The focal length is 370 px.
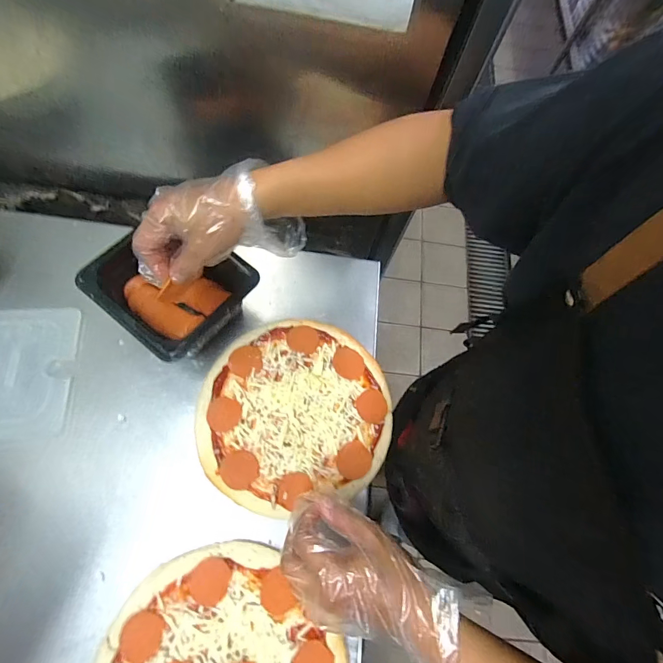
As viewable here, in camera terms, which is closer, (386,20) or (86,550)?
(386,20)

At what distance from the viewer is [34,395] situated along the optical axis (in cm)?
48.7

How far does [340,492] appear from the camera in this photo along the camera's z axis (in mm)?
475

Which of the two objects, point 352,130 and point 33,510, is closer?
point 33,510

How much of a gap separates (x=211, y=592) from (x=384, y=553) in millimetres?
225

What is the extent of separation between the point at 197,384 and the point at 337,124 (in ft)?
1.639

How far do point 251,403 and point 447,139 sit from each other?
1.231ft

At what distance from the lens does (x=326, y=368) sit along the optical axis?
51.4 centimetres

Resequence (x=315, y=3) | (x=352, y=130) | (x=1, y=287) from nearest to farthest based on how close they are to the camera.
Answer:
(x=315, y=3) → (x=1, y=287) → (x=352, y=130)

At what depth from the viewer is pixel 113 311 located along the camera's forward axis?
0.454 metres

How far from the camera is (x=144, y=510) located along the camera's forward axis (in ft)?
1.526

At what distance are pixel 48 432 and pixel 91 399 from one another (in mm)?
61

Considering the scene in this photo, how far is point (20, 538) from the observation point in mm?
443

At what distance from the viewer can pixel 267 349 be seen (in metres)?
0.516

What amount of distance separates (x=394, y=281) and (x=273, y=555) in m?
1.309

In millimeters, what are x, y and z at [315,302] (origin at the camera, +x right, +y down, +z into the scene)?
(-25, -46, 592)

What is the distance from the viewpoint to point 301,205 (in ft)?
1.235

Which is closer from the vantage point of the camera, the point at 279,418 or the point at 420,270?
the point at 279,418

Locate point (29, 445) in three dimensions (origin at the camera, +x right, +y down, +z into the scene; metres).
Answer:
(-0.382, 0.145, 0.471)

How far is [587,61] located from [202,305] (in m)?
2.739

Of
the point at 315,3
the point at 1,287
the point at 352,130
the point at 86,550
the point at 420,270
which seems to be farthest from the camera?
the point at 420,270

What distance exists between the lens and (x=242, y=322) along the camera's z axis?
55.9 cm

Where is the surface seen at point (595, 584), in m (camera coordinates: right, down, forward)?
(0.150, 0.144, 0.212)
